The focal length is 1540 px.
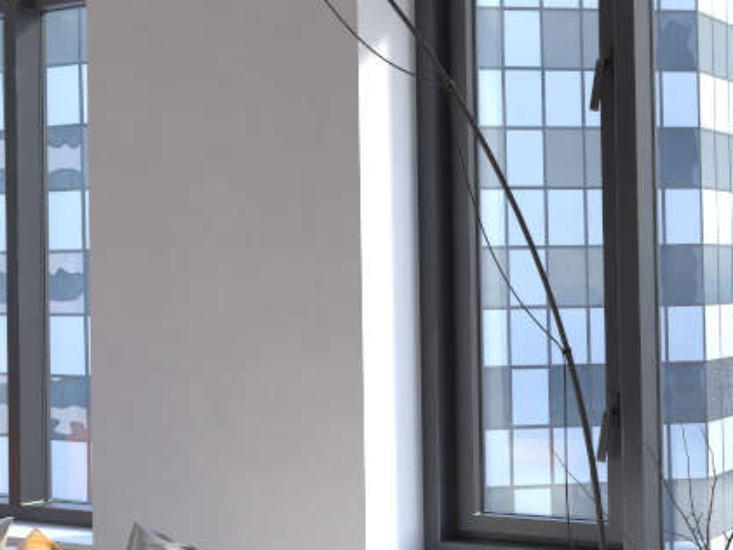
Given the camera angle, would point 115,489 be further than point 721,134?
Yes

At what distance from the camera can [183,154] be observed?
4.68 meters

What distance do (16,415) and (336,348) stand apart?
1611mm

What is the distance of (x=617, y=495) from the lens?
4.43m

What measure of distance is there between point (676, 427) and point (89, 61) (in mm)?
2115

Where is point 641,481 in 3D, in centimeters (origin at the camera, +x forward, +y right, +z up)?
(431, 75, -56)

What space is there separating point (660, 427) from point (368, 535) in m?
0.88

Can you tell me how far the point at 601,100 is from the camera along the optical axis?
445 centimetres

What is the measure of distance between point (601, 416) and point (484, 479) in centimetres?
42

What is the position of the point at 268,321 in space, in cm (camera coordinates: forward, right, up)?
(452, -29, -14)

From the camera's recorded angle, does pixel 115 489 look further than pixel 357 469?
Yes

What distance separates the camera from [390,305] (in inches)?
177

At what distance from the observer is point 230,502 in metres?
4.58

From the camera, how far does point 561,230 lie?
180 inches

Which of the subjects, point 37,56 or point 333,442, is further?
point 37,56

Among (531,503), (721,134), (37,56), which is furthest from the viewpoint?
(37,56)

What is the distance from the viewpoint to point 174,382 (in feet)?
15.4

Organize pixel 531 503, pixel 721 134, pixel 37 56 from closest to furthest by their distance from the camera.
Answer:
pixel 721 134 < pixel 531 503 < pixel 37 56

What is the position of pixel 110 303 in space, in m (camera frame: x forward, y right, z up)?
(4.82, -0.81, -0.09)

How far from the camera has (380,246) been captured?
175 inches

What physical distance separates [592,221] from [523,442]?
69cm

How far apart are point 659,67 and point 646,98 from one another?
10cm

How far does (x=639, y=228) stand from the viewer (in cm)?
433
